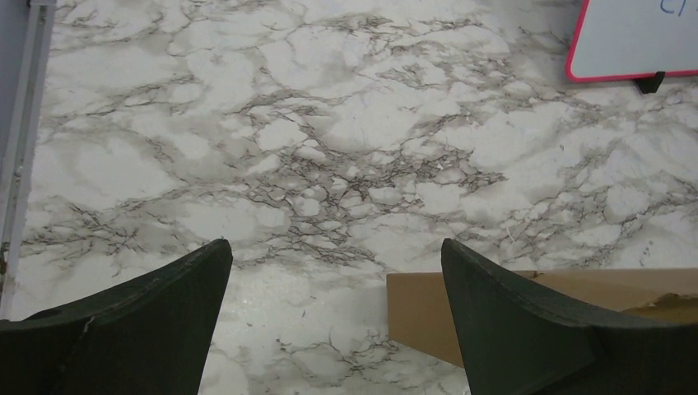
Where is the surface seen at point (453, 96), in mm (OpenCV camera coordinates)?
(138, -144, 487)

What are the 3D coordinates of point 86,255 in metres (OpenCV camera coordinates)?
(-0.270, 0.055, 0.358)

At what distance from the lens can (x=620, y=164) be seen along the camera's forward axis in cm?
49.4

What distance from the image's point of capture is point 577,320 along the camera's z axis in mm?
66

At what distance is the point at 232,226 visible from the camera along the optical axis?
389 millimetres

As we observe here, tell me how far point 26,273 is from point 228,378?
0.730 feet

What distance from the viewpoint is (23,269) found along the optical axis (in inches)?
13.64

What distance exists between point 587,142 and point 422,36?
27.7cm

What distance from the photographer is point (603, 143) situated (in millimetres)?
501

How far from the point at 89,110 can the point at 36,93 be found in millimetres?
64

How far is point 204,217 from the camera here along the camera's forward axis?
0.387 meters

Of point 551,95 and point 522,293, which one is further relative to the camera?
point 551,95

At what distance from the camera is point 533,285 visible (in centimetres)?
9.3

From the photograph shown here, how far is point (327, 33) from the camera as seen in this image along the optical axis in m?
0.490

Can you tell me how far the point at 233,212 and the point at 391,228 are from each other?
7.05 inches

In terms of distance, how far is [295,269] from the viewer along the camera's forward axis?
1.262 feet

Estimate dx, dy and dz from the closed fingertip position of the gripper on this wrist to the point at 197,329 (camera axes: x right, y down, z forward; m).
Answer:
(-0.043, 0.023, -0.034)

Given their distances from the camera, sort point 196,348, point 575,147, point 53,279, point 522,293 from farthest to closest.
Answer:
point 575,147, point 53,279, point 196,348, point 522,293

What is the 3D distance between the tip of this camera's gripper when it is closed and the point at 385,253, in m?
0.263

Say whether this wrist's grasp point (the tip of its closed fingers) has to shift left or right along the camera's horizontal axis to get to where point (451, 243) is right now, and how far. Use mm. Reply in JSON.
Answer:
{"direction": "right", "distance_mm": 46}

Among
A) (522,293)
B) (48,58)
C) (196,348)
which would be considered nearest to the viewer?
(522,293)

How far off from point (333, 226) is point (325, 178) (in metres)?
0.060

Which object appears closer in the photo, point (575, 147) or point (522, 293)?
point (522, 293)

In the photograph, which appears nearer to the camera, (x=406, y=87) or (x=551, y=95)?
(x=406, y=87)

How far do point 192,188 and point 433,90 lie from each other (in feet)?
1.091

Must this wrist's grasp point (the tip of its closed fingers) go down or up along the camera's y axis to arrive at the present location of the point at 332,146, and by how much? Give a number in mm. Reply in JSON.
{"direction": "up", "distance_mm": 87}

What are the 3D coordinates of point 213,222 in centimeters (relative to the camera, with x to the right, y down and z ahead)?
(-15.1, 2.3, 38.7)
